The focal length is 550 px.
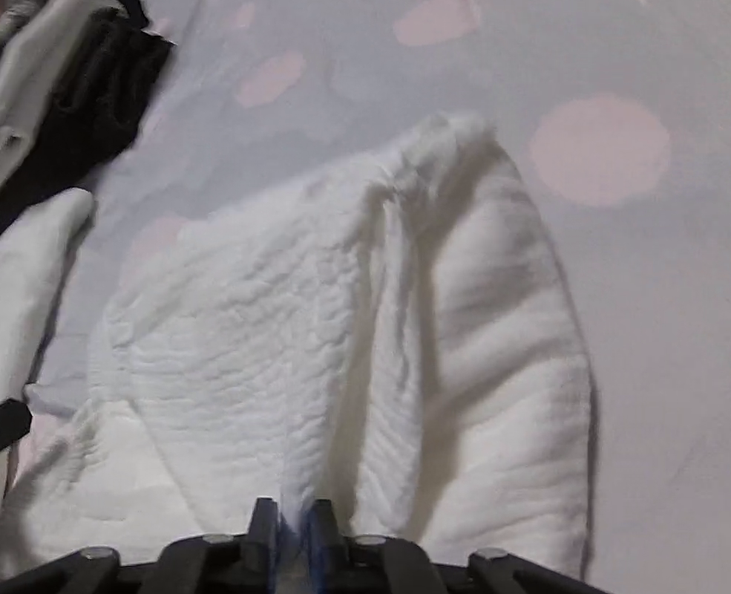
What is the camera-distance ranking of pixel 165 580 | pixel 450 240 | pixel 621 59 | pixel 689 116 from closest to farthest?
pixel 165 580, pixel 450 240, pixel 689 116, pixel 621 59

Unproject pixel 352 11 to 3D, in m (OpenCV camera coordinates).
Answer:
(-0.004, -0.244, 0.429)

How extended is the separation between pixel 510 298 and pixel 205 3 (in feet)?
2.297

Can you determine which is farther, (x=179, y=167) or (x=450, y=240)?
(x=179, y=167)

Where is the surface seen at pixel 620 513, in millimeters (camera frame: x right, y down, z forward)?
(84, 65, 155)

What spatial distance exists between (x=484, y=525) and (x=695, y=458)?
0.077m

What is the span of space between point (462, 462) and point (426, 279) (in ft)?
0.181

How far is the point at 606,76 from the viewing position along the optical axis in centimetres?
25.9

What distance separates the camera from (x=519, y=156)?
0.258m

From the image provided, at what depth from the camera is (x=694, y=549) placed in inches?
5.42

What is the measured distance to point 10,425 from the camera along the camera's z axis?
18.2cm

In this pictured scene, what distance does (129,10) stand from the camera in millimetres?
606

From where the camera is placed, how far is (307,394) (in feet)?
0.462

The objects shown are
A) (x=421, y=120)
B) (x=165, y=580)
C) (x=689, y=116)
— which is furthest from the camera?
(x=421, y=120)

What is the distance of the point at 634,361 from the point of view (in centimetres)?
18.1

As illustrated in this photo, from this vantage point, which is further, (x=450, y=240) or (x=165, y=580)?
(x=450, y=240)

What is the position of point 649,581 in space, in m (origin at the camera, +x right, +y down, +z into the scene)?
(0.091, 0.082, 0.139)

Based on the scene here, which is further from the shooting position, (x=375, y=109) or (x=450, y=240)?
(x=375, y=109)

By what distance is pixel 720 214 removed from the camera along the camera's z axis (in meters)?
0.191

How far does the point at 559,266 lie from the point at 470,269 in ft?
0.218

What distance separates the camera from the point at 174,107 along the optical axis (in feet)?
1.660

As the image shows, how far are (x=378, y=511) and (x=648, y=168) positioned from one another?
187 mm

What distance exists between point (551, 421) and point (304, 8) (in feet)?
1.537
